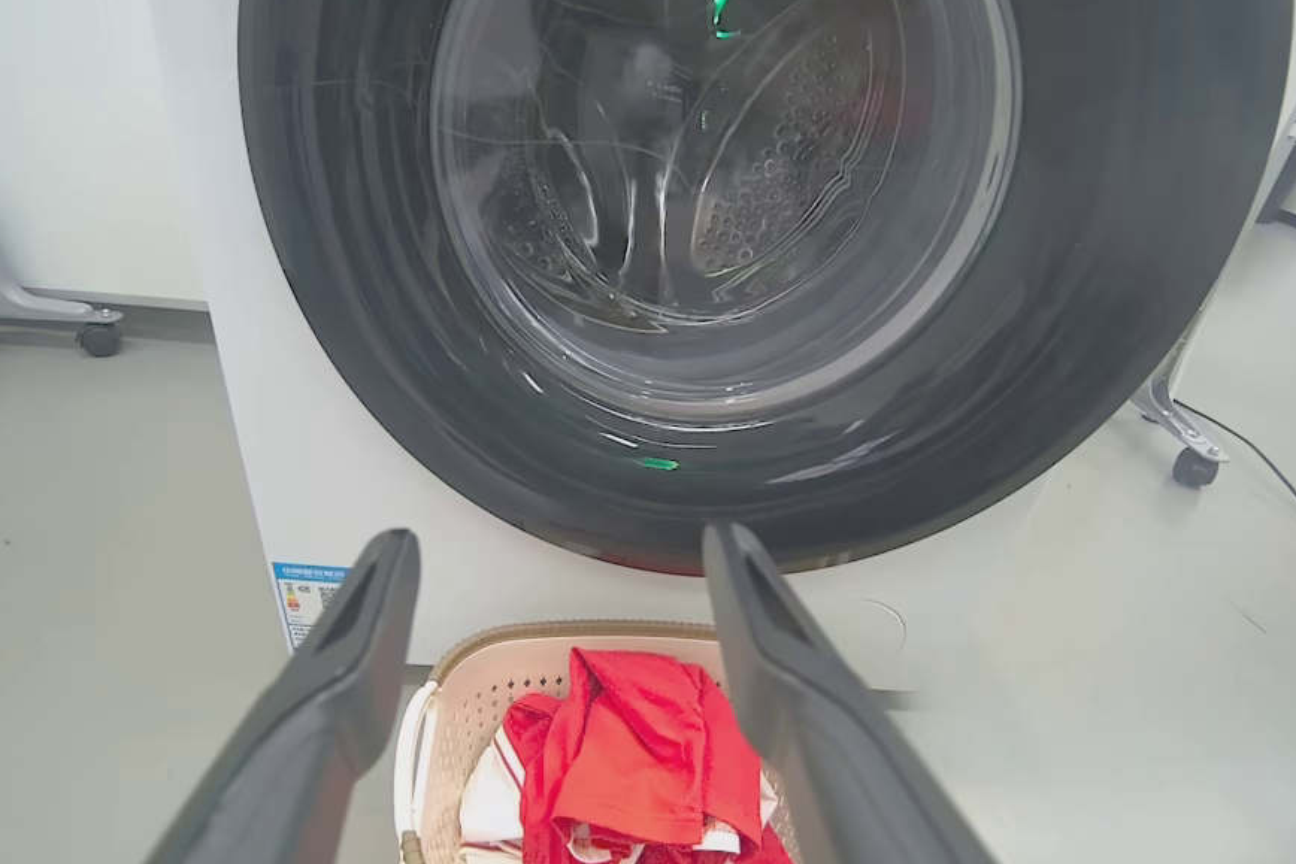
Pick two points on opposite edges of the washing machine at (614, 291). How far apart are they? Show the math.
True span ≈ 49.8 cm
Endpoints: (209, 291), (1208, 291)
Span in the image = 1208 - 209 = 999 px
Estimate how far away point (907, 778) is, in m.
0.063
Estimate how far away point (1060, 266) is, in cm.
33.5
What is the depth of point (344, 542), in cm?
52.7
